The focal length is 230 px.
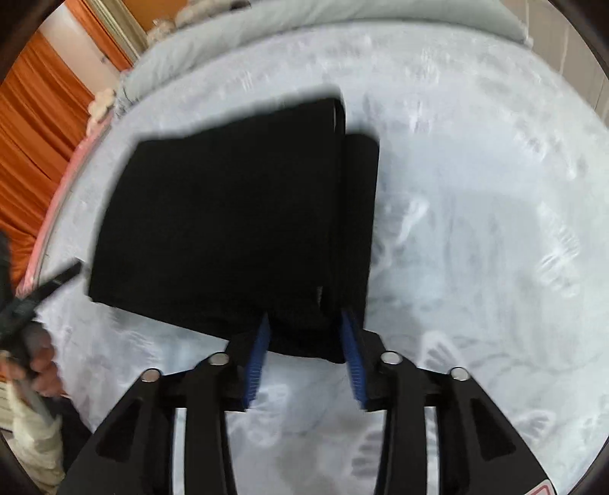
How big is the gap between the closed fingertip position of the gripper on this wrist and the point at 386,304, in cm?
4.9

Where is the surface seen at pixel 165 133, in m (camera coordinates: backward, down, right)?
(-0.353, -0.238, -0.272)

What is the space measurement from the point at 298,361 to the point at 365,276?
0.067 meters

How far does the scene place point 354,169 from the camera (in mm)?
155

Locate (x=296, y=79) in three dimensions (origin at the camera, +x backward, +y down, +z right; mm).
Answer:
(-282, -264, -15)

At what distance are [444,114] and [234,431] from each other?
338 mm

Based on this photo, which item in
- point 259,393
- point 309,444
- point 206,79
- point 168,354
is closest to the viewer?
point 309,444

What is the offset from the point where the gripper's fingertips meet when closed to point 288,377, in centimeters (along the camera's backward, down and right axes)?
(-0.7, 4.1, -1.2)

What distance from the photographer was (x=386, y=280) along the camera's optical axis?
14.3cm

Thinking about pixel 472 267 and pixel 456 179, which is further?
pixel 456 179

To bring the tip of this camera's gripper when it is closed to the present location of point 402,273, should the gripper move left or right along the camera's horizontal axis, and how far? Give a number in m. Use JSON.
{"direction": "right", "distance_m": 0.060}

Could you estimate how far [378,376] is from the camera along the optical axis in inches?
2.76

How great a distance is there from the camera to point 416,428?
0.146 ft

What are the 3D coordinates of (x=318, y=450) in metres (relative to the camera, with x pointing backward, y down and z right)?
(-0.110, 0.122, 0.008)

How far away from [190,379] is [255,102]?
340mm

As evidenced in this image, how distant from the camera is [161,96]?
1.790ft

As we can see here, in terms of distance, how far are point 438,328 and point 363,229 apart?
78mm

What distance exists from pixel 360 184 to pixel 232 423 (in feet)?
0.623

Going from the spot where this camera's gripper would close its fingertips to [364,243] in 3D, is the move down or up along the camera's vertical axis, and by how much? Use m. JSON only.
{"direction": "up", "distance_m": 0.044}

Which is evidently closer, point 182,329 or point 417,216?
point 417,216

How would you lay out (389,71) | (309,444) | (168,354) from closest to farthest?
(309,444) < (168,354) < (389,71)

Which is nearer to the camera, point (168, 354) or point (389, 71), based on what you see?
point (168, 354)

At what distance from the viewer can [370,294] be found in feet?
0.466

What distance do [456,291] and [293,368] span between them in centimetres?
11.4

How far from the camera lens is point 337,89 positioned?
0.240 metres

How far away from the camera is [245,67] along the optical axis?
38.1 centimetres

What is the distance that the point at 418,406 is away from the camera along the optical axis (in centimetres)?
5.2
